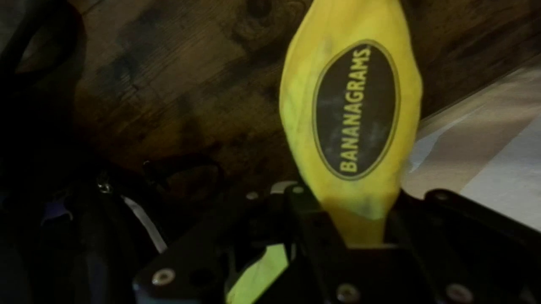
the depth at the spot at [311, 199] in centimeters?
12.1cm
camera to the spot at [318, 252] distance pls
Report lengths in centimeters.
8.3cm
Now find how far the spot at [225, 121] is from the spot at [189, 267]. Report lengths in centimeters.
29.3cm
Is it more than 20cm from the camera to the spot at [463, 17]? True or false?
true
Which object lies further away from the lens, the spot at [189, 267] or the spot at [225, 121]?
the spot at [225, 121]
